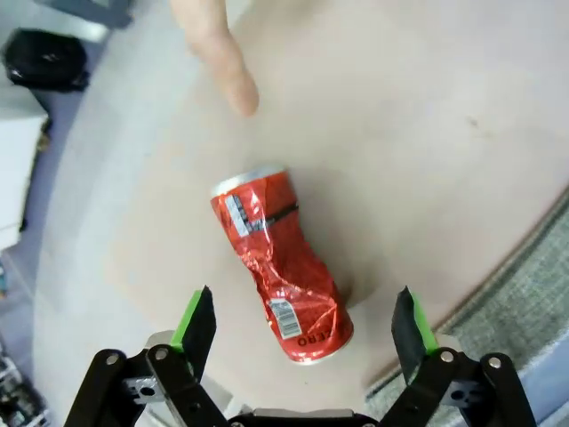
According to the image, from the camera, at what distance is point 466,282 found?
0.661 ft

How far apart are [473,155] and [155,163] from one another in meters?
0.237

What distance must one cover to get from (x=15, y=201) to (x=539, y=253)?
7.446 ft

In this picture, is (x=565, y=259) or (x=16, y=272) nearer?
(x=565, y=259)

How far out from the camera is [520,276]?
16.6 centimetres

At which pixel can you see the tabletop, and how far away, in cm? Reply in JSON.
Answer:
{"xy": [417, 106], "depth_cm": 18.3}

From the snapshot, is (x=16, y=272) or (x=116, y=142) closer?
(x=116, y=142)

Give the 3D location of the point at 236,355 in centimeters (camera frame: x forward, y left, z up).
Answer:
(27.5, 4.6, -12.5)

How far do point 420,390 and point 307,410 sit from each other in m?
0.235

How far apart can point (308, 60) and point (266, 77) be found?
0.032m

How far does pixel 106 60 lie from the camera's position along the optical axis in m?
1.229

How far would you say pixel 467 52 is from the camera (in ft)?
0.536

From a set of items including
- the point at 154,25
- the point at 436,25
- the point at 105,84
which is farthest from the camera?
the point at 105,84

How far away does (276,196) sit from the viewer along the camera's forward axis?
0.187 meters

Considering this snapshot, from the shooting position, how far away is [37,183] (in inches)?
61.94

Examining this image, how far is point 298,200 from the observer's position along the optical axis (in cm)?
22.1

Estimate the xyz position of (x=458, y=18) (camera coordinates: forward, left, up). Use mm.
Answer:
(158, -109, 128)

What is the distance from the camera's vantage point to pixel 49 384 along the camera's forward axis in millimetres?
2298
